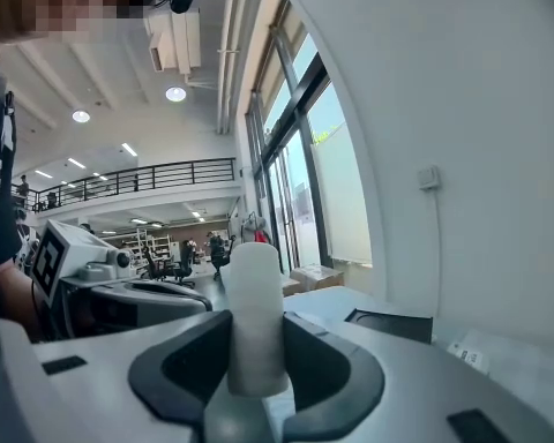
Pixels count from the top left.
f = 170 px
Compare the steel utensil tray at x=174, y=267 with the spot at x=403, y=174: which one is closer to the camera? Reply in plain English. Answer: The camera can't see the steel utensil tray from here.
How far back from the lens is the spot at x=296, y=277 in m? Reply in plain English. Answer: The spot at x=296, y=277 is at a depth of 1.63 m.
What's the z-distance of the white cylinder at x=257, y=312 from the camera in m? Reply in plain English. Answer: Along the camera's viewing axis, the white cylinder at x=257, y=312 is 0.09 m out.
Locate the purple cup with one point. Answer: I'd need a view that shows the purple cup, and this one doesn't.
